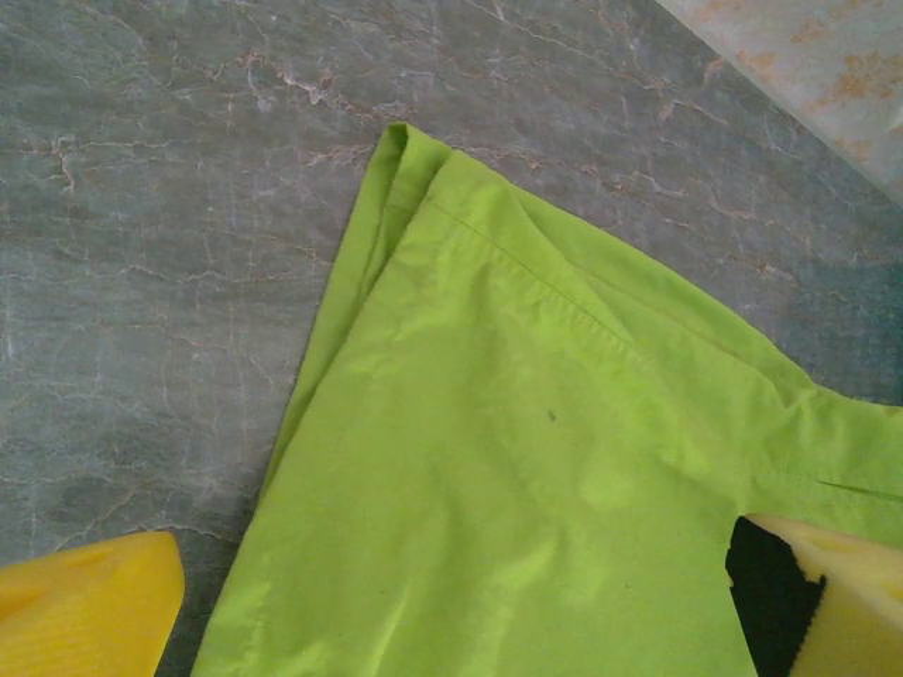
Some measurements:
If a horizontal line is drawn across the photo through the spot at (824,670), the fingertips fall above it.
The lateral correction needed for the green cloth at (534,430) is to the right.
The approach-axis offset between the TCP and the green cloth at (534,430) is 155 mm.
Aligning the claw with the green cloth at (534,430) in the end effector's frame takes 40 mm right and 86 mm down.
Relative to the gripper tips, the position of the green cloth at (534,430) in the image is higher.
